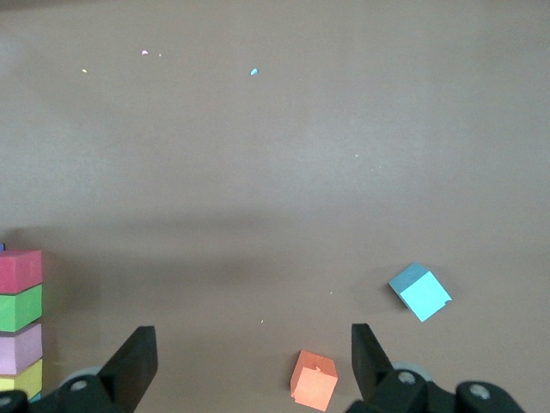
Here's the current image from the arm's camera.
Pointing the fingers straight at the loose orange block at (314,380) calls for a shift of seven centimetres to the right and twenty-six centimetres down.
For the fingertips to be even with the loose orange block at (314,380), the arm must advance thirty-four centimetres.
